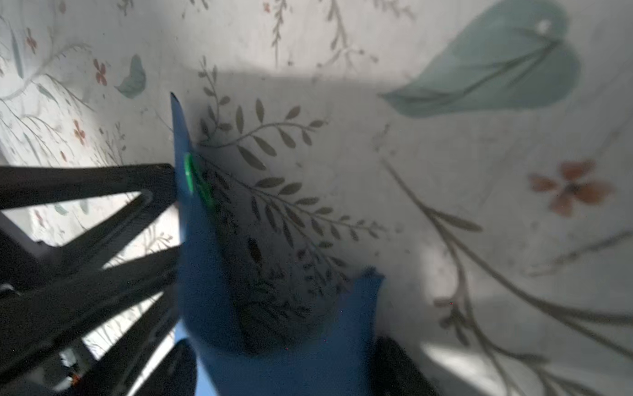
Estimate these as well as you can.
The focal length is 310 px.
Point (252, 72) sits 0.09 m from the camera.
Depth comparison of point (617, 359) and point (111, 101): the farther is point (111, 101).
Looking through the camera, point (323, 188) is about 0.09 m away.
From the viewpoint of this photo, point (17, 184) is 0.10 m away.
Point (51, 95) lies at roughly 0.18 m from the camera.
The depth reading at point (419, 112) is 0.07 m.
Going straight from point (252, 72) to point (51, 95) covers 0.17 m.
